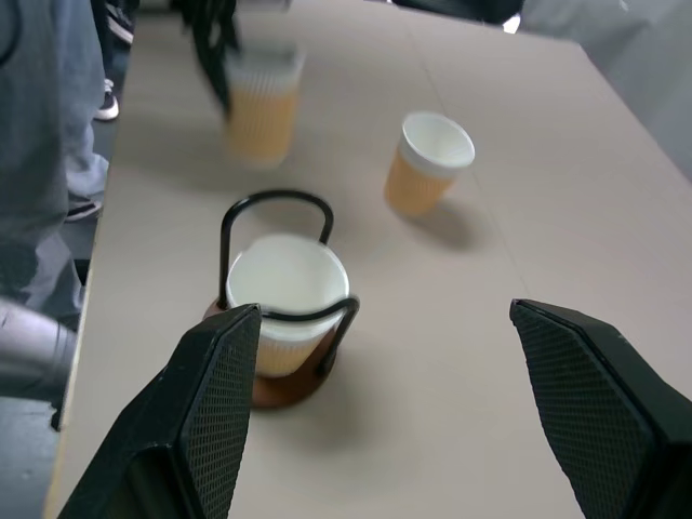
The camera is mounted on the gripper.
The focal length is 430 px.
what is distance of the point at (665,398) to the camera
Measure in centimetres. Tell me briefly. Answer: The estimated depth of the point at (665,398) from the camera is 6.5 centimetres.
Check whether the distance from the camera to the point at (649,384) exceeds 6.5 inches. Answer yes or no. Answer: No
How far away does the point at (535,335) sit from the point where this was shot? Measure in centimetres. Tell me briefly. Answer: The point at (535,335) is at a depth of 9.3 centimetres.
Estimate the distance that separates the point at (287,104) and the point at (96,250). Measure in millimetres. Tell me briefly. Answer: The straight-line distance between the point at (287,104) and the point at (96,250) is 197 millimetres.
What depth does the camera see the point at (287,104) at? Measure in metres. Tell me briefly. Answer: The estimated depth of the point at (287,104) from the camera is 0.354 metres.
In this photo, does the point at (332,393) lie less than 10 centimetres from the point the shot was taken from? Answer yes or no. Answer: No
